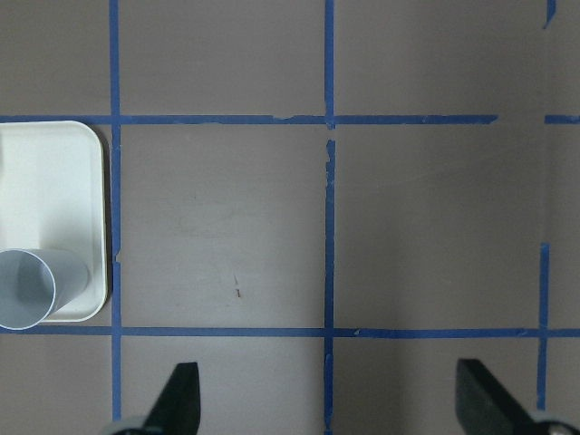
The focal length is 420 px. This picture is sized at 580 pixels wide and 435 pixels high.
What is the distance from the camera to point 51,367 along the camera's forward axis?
0.48 meters

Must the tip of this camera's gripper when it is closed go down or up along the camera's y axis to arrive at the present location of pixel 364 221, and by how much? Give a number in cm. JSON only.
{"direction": "up", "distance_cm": 5.5}

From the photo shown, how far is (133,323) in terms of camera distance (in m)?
0.48

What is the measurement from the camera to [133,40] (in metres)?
0.47

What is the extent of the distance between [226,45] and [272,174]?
152 mm

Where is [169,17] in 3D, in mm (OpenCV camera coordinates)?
(-137, -224, 467)

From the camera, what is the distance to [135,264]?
47.8 cm

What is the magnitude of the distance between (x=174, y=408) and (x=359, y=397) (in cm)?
40.8

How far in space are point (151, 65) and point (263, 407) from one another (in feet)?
1.33

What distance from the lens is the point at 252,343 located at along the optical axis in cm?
47.9

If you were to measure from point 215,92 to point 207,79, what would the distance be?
0.02 m

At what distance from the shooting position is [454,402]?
18.84 inches

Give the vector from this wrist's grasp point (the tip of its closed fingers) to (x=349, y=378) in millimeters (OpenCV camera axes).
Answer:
(52, 124, 319)

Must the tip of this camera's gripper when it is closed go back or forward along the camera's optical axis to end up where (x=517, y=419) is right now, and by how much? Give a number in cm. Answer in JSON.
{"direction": "back", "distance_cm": 5.0}

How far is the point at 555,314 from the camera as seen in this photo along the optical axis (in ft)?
1.55

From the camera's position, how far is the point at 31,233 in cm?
47.5

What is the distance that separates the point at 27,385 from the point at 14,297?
12.7 cm

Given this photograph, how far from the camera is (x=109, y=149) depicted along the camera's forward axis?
473 mm

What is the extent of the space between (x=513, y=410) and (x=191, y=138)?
1.390 ft

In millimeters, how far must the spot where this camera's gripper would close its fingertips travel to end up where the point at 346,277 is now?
319

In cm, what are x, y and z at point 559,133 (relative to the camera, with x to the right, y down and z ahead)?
(29.7, -9.5, 46.6)

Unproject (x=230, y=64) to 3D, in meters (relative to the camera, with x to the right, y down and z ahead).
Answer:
(-0.069, -0.172, 0.468)
